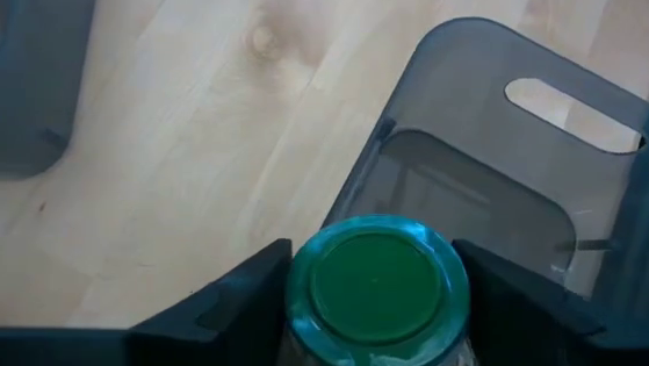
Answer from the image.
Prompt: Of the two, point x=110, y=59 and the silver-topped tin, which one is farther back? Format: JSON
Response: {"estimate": null}

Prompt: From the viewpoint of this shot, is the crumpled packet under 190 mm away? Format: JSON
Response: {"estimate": null}

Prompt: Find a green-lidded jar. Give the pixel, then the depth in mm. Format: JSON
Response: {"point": [375, 291], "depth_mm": 81}

